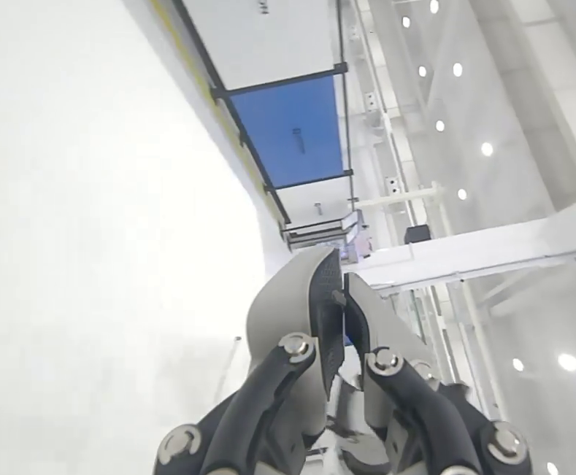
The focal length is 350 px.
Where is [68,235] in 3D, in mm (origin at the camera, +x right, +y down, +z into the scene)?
(-134, 0, 228)

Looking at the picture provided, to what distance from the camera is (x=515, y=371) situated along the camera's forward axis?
3.630 m

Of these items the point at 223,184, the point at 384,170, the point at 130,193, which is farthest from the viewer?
the point at 384,170

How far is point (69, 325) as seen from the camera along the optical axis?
21.3 cm

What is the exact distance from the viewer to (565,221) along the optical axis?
2.328 metres

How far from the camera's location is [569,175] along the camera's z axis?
2.626m

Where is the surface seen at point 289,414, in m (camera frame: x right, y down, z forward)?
(0.000, 0.047, 0.086)

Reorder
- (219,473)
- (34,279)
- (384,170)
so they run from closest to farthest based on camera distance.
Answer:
(219,473) → (34,279) → (384,170)

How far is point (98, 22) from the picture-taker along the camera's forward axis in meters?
0.294

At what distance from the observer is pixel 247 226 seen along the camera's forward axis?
1.972 ft

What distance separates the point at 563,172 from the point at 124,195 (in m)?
3.569

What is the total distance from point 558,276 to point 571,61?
6.228 feet

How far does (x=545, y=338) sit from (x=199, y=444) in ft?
13.789

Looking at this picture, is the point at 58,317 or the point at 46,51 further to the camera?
the point at 46,51

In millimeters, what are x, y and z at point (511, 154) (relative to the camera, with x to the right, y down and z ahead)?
(2357, -895, 3319)

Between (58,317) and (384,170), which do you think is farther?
(384,170)

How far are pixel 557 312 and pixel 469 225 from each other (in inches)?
62.76

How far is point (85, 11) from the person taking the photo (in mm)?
281

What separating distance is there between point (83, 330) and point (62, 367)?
0.087 feet

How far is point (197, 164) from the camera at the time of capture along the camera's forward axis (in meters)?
0.439

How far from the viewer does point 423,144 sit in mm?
4771

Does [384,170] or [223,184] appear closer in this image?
[223,184]

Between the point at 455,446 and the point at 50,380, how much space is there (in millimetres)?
211
